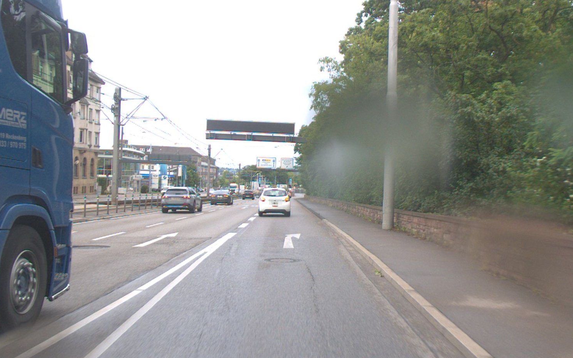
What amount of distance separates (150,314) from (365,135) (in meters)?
20.6

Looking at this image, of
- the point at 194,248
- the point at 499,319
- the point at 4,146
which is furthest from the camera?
the point at 194,248

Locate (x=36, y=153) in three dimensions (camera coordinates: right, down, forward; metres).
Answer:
(-2.51, -0.25, 6.37)

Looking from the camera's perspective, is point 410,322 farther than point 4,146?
Yes

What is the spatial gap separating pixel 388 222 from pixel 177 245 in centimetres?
827

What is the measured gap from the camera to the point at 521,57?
25.4 m

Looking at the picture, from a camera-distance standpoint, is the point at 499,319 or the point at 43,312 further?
the point at 43,312

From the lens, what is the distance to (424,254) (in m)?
12.6

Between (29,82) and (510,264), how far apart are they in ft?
23.6

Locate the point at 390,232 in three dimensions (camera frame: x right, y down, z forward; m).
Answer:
(3.11, 1.54, 18.63)

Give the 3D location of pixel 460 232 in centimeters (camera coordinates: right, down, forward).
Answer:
(385, 113, 1369)

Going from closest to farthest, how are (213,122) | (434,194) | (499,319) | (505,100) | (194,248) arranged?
(499,319), (194,248), (434,194), (505,100), (213,122)

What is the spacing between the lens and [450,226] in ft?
46.6

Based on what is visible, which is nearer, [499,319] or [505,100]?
[499,319]

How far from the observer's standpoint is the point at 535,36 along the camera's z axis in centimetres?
2246

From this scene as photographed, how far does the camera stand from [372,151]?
2870 cm

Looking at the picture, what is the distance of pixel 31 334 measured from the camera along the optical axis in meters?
6.16

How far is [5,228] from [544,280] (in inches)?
260

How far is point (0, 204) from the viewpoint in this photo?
229 inches

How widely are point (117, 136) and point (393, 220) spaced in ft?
93.9

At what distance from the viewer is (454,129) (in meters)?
18.1

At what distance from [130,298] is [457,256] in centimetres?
697

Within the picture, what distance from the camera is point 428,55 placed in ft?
84.8
